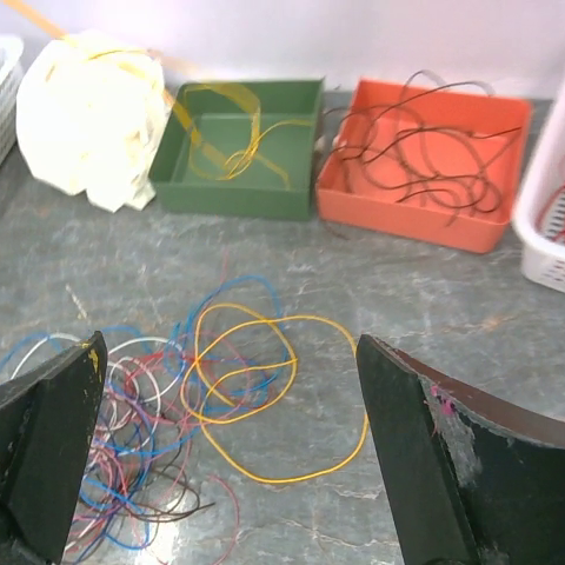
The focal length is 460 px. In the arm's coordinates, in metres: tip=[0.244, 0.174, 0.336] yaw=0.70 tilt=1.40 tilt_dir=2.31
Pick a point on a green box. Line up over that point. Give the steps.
Green box: pixel (239, 198)
Spot straight below the gripper: (298, 480)
Offset right in the image ≈ -0.044 m
Offset up in the image ≈ 0.303 m
Image right, in the arm's axes = (cos(yaw), sin(yaw)) = (cos(0.70), sin(0.70)) = (0.765, 0.644)
Image up, in the arm's axes = (-sin(yaw), cos(yaw)) = (-0.644, 0.765)
Move = offset right × image right + offset up × image up = -0.044 × (0.765, 0.644) + 0.303 × (-0.644, 0.765) = (-0.229, 0.203) m
New position = tip + move = (0.244, 0.174) + (-0.229, 0.203) = (0.015, 0.377) m
Length of the move = √((-0.229)² + 0.203²) = 0.306 m
Lined up already (within 0.02 m)? 0.306 ≥ 0.02, so no
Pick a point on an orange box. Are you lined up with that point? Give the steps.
Orange box: pixel (404, 227)
Spot straight below the gripper: (298, 480)
Offset right in the image ≈ 0.137 m
Offset up in the image ≈ 0.252 m
Image right, in the arm's axes = (cos(yaw), sin(yaw)) = (cos(0.70), sin(0.70)) = (0.765, 0.644)
Image up, in the arm's axes = (-sin(yaw), cos(yaw)) = (-0.644, 0.765)
Move = offset right × image right + offset up × image up = 0.137 × (0.765, 0.644) + 0.252 × (-0.644, 0.765) = (-0.057, 0.281) m
New position = tip + move = (0.244, 0.174) + (-0.057, 0.281) = (0.187, 0.455) m
Length of the move = √((-0.057)² + 0.281²) = 0.287 m
Lined up (within 0.02 m)? 0.287 ≥ 0.02, so no
